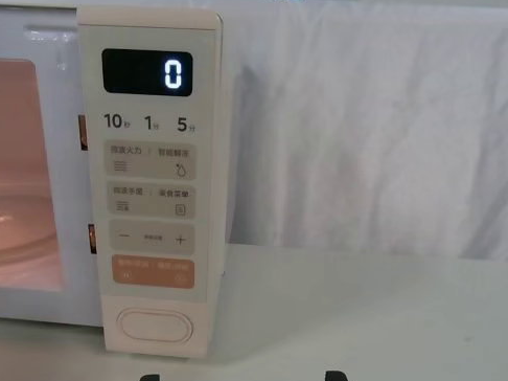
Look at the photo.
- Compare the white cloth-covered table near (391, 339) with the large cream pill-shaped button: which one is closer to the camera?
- the large cream pill-shaped button
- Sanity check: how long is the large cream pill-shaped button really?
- 58mm
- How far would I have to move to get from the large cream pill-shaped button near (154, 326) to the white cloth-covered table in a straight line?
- 219mm
